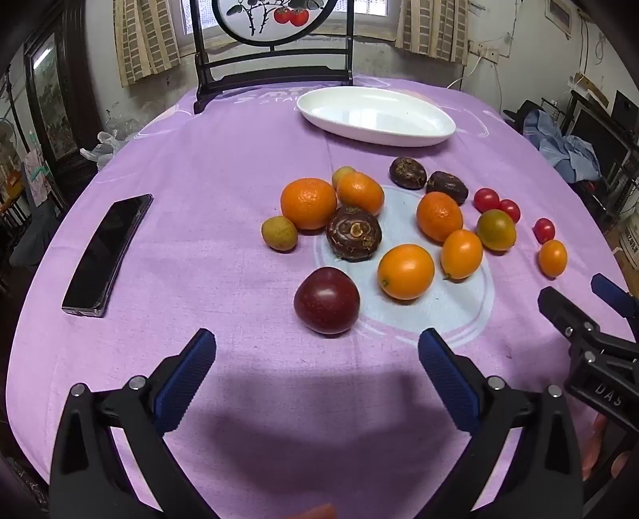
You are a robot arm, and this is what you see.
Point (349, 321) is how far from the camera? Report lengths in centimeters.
Approximately 13.8 cm.
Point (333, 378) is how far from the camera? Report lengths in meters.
Approximately 0.135 m.
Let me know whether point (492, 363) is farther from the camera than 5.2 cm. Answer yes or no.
Yes.
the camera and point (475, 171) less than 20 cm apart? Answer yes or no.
No.
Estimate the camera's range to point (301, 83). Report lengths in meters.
Approximately 0.483 m.
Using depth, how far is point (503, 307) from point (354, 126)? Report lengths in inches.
Approximately 9.7 in.
